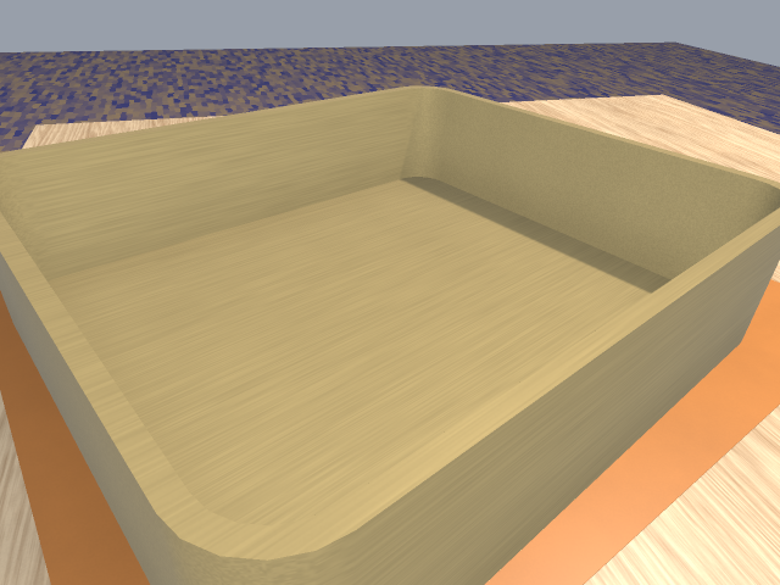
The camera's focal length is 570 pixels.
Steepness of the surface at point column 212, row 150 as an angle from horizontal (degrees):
90 deg
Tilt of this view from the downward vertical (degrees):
57 deg
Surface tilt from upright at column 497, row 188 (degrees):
0 deg
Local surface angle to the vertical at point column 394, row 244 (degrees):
90 deg
